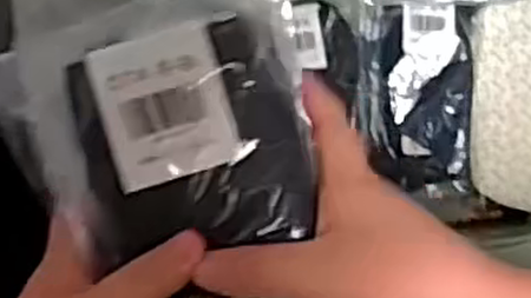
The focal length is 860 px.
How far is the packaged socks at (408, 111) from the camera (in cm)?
74.9
